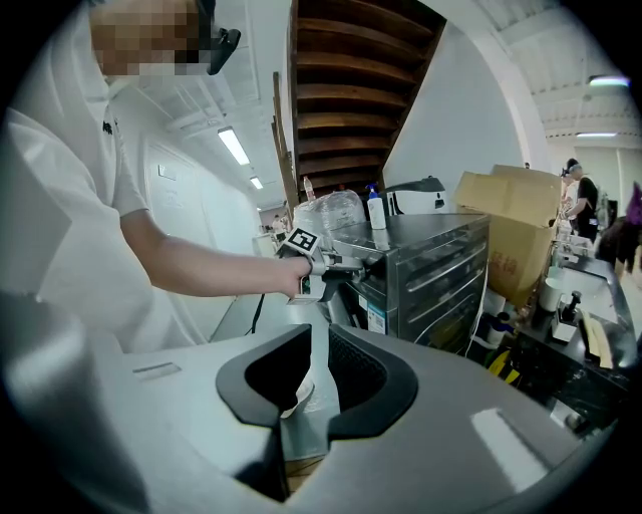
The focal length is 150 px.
Work out how far the machine near <430, 261> is from the camera's viewpoint. Answer in a sentence. Answer: The machine near <430, 261> is at a depth of 31 cm.
Camera distance of the spot at <230, 189>? Answer in a sentence. Answer: From the viewpoint of this photo, the spot at <230, 189> is 292 cm away.
Find the depth of the spot at <266, 326>. Answer in a sentence. Answer: From the lens, the spot at <266, 326> is about 143 cm away.
